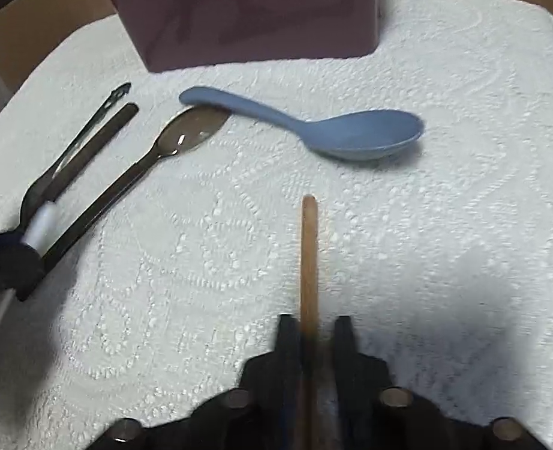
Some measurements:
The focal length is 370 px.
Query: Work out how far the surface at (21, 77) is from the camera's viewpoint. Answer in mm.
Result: The distance between the lens and the surface at (21, 77) is 558 millimetres.
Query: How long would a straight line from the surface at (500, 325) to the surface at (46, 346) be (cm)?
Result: The distance separating the surface at (500, 325) and the surface at (46, 346) is roughly 20.6 centimetres.
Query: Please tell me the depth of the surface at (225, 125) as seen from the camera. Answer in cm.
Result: From where the picture was taken, the surface at (225, 125) is about 20.4 centimetres away.
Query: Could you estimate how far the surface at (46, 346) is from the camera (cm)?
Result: The estimated depth of the surface at (46, 346) from the camera is 15.4 centimetres.
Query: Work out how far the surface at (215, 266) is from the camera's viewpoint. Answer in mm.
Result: The surface at (215, 266) appears at a camera distance of 156 millimetres.
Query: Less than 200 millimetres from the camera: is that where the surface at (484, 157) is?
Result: Yes
